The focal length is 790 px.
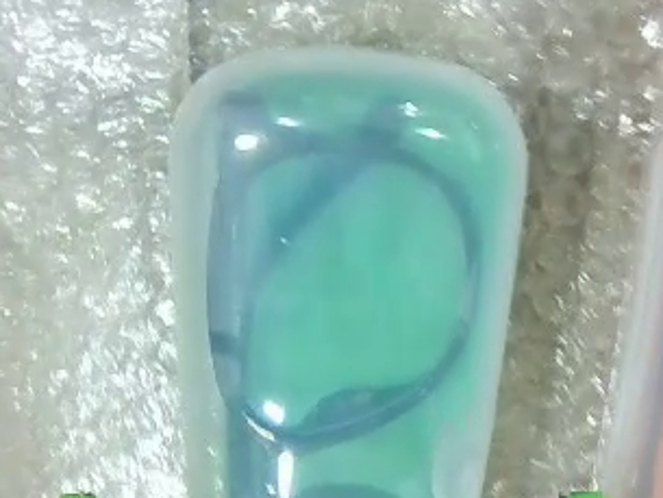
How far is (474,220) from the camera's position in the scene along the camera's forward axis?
137mm

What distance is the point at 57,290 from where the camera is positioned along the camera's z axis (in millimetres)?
169

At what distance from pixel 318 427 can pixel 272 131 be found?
0.06 m

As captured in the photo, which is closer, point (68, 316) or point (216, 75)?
point (216, 75)

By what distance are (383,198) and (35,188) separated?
7.8 cm

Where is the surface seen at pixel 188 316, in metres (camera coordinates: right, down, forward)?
(-0.030, 0.014, 0.163)

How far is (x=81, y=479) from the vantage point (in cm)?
18.5

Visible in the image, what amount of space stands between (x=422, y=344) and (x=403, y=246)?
19mm

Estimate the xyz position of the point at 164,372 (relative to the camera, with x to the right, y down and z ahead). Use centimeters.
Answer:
(-3.7, 2.7, 17.0)

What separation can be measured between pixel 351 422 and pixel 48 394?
0.257 ft

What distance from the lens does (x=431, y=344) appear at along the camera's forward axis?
14.2 centimetres

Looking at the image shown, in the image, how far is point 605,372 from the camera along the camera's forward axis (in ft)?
0.49

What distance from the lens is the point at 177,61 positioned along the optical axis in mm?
149

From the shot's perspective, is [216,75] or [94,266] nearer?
[216,75]

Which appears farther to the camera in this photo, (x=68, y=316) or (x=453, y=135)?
(x=68, y=316)

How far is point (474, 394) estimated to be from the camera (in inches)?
5.79

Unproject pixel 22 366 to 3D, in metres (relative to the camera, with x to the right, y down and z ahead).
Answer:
(-0.074, 0.027, 0.177)

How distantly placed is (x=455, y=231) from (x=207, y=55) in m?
0.06

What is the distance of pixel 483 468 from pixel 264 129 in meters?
0.08

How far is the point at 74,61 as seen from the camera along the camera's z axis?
153mm

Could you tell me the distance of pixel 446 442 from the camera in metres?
0.15
